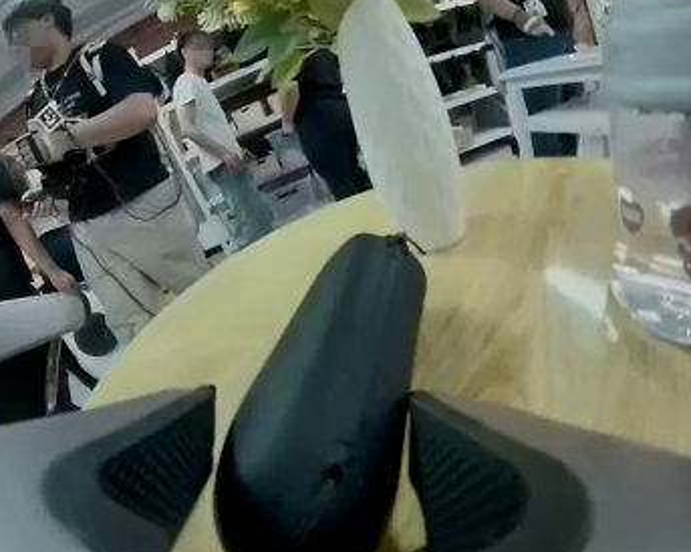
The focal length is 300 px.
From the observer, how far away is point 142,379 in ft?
0.790

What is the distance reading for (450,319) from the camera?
194 millimetres

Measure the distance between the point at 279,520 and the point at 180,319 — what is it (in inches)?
11.70

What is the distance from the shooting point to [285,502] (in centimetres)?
7.0

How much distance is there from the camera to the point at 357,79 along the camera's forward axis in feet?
0.625

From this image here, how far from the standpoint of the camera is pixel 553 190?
283 millimetres

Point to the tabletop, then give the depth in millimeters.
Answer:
(546, 327), 160 millimeters

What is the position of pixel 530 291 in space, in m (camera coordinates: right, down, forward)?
(0.121, 0.012, 0.188)

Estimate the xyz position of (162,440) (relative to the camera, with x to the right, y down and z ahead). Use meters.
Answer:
(-0.047, 0.045, 0.068)

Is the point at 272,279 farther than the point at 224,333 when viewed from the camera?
Yes

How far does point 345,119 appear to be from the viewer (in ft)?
4.864

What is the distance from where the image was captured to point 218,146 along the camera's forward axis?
167.1cm

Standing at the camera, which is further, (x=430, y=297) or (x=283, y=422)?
(x=430, y=297)

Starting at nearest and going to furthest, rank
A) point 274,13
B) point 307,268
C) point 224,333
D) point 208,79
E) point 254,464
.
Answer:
point 254,464, point 274,13, point 224,333, point 307,268, point 208,79

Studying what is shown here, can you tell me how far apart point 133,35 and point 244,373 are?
349.4cm

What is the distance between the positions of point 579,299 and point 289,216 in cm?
254.4

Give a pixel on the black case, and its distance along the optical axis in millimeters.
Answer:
(315,409), 79 millimeters

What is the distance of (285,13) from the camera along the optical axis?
7.01 inches

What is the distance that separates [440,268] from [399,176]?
0.081 m
